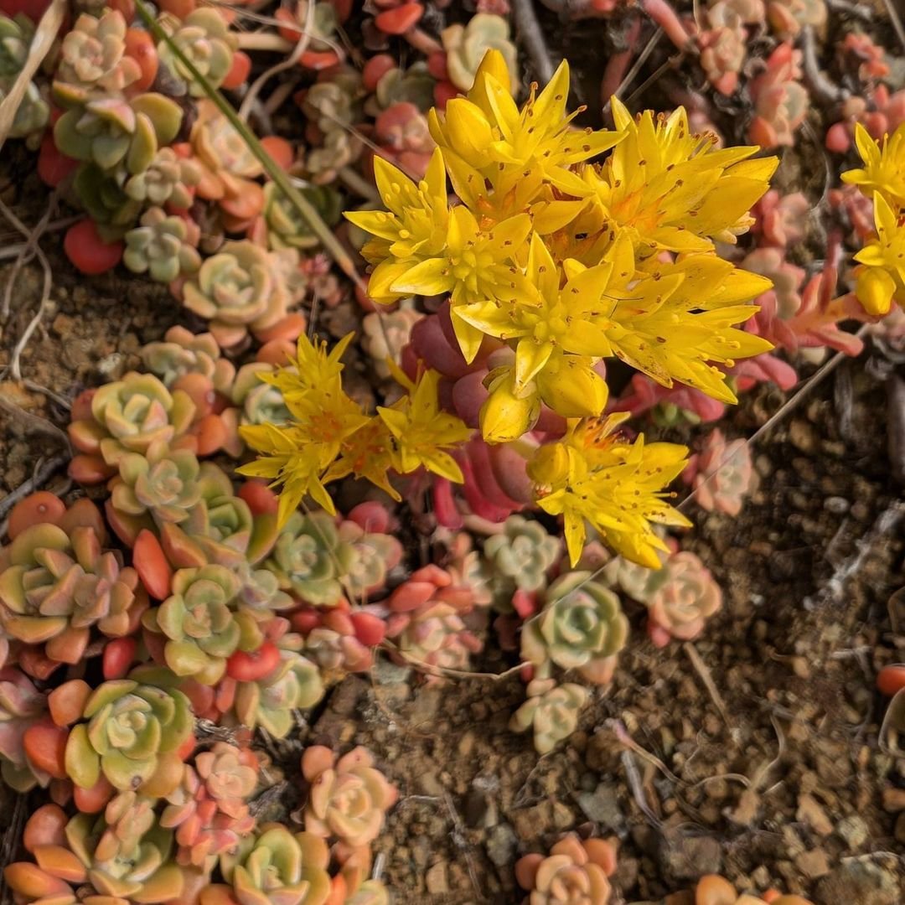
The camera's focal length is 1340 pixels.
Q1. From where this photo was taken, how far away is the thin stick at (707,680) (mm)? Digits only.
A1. 145

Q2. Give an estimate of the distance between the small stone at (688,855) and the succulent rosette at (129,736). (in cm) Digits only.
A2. 5.6

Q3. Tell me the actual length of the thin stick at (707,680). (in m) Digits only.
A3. 0.011

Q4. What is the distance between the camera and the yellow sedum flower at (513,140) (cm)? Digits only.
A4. 11.0

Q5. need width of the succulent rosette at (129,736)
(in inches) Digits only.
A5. 0.5

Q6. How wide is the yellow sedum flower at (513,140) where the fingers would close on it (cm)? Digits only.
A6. 1.5

